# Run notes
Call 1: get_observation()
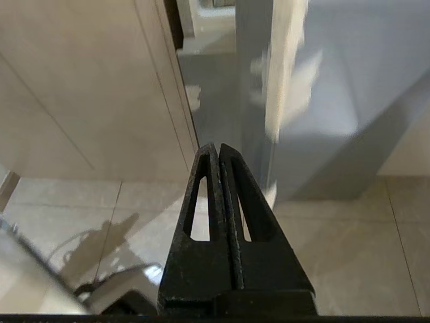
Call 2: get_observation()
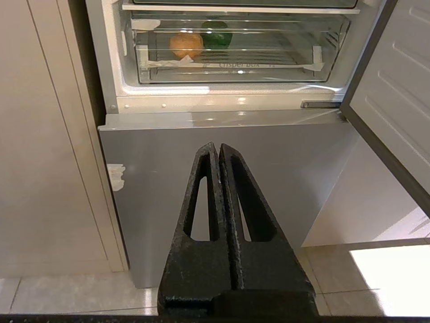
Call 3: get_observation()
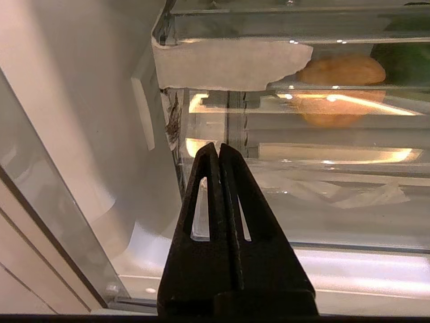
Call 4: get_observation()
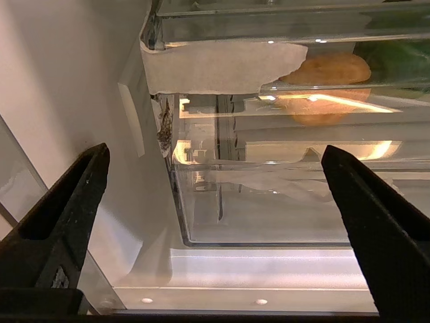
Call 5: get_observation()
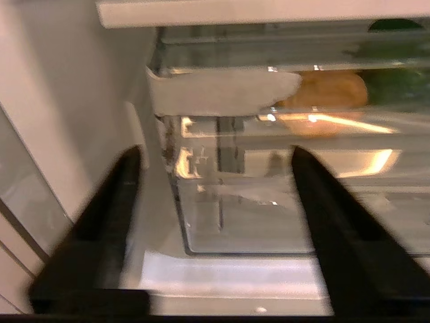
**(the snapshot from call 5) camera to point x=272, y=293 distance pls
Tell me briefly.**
0.21 meters, roughly.

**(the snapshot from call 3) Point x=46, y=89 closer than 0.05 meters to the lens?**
No.

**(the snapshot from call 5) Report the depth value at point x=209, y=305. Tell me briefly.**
Point x=209, y=305 sits about 0.22 meters away.

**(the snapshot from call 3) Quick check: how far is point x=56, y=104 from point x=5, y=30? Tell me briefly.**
0.03 meters or so.

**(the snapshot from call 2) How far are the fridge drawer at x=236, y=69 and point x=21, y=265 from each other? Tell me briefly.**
About 1.07 meters, straight-line.

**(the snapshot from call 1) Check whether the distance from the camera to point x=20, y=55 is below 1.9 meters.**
Yes.

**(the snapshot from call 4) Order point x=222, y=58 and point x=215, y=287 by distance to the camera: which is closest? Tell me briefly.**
It's point x=222, y=58.

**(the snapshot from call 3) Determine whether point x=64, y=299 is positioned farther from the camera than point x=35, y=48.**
Yes.

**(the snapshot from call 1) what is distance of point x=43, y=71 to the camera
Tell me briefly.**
It's roughly 0.86 meters from the lens.

